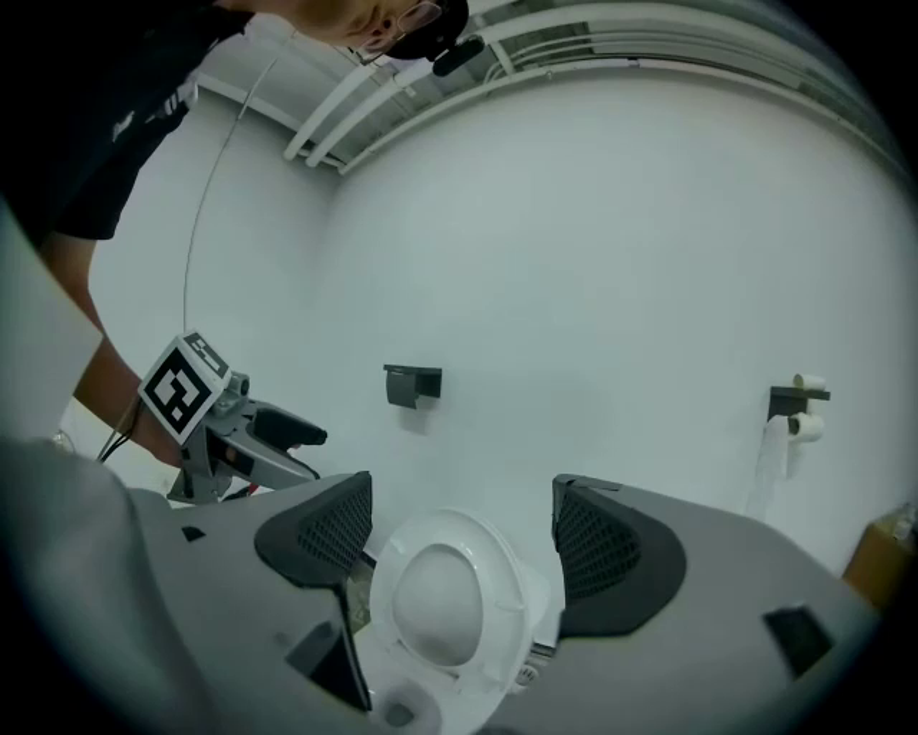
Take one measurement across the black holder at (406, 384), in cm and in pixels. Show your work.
Real size ≈ 17.9 cm
Edge pixels: (386, 386), (441, 386)
Size in pixels = 441 − 386 = 55 px
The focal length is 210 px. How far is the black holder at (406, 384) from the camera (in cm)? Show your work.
Distance = focal length × real size / size in pixels = 210 × 17.9 / 55 = 68.3 cm
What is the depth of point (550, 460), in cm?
53.0
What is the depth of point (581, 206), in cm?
50.3
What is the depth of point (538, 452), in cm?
54.7
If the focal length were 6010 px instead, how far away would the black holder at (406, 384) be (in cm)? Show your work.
Distance = focal length × real size / size in pixels = 6010 × 17.9 / 55 = 1956.0 cm
